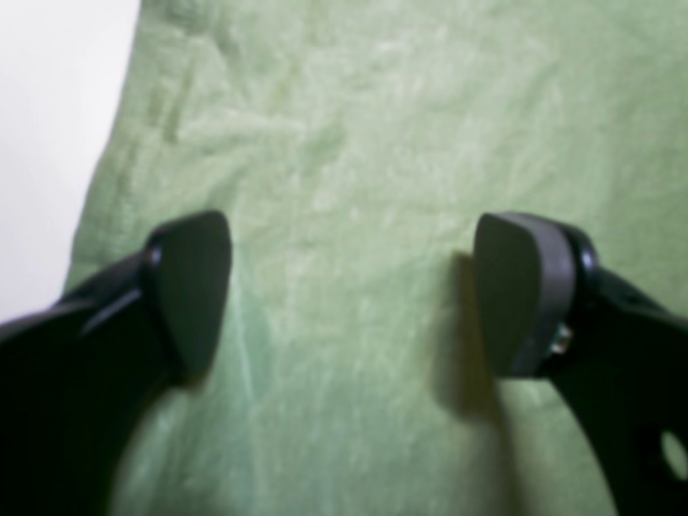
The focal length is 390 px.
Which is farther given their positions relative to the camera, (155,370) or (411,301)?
(411,301)

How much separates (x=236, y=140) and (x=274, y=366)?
0.247 feet

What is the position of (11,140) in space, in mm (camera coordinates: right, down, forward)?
(-99, -35, 119)

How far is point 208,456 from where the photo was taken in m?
0.11

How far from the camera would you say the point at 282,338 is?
123 mm

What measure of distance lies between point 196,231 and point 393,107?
0.09 metres

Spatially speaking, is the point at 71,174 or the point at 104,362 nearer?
the point at 104,362

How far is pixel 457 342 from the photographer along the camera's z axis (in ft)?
0.41

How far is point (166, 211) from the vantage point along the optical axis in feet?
0.41

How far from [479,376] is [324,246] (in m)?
0.07

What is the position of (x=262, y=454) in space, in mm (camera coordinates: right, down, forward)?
(-24, 58, 115)

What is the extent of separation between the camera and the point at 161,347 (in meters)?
0.08

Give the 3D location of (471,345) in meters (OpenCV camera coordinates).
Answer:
(0.042, 0.029, 0.126)

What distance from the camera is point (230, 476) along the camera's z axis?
0.11 m

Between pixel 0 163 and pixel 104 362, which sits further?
pixel 0 163

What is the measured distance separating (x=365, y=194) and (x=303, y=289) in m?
0.04

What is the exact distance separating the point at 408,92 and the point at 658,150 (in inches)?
3.94

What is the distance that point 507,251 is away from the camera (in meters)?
0.09

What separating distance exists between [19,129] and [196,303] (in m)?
0.09

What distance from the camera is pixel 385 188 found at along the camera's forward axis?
135 millimetres

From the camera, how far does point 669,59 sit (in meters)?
0.15
